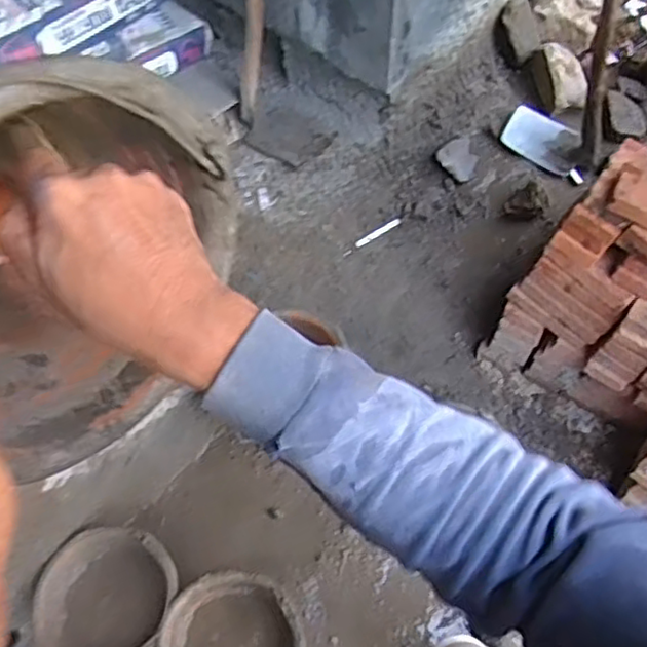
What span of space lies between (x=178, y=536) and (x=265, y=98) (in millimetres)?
1159

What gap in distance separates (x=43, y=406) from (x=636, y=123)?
193.3 cm

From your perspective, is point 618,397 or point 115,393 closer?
point 115,393

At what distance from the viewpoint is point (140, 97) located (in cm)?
37.7

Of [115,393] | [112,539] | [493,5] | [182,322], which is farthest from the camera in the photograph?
[493,5]

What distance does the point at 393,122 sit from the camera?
1.830 m

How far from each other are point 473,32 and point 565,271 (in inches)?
38.22

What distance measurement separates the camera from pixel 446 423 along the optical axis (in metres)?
0.378

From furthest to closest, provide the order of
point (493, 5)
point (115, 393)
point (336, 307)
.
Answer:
point (493, 5) → point (336, 307) → point (115, 393)

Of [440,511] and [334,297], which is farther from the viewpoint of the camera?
[334,297]

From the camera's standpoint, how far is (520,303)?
144.6 centimetres

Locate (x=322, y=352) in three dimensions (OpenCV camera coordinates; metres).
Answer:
(0.000, 0.016, 0.375)

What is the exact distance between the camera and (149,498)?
1.498 meters

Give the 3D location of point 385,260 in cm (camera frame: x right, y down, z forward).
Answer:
(16.0, -16.0, 173.1)

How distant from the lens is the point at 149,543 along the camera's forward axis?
131.8 cm

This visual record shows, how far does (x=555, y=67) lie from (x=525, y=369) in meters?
0.977

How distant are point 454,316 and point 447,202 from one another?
355 mm

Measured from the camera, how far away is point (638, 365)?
1.292 meters

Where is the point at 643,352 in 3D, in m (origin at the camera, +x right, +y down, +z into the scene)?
(0.612, 0.056, 1.267)

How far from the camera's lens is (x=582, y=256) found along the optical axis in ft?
4.185

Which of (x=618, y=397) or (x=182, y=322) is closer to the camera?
(x=182, y=322)

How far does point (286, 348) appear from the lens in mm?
364

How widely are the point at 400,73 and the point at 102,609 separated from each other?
1328 mm
